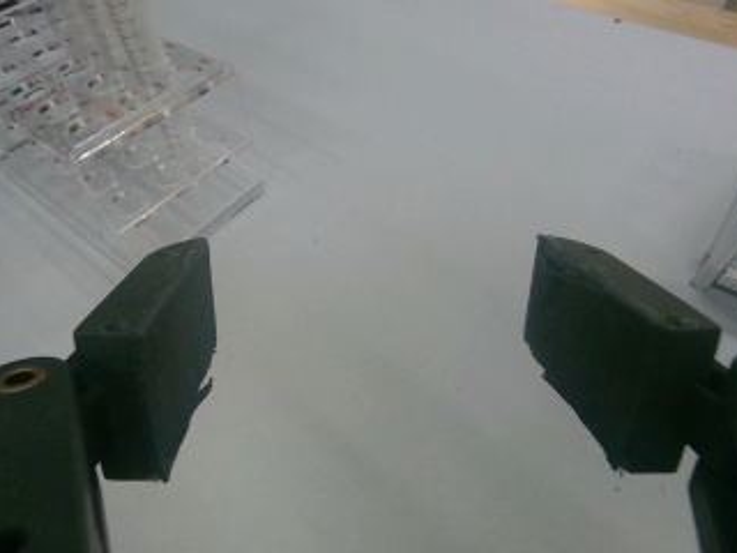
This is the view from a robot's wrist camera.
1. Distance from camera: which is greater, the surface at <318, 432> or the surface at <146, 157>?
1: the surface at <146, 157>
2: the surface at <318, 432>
1
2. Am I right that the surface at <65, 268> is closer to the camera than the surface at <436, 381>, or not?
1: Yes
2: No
2
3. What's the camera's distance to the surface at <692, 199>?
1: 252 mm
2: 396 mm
1
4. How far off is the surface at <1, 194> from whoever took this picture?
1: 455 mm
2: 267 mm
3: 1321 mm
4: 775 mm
2
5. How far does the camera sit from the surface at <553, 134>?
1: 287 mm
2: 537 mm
1
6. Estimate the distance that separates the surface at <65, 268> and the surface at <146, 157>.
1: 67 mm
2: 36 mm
1
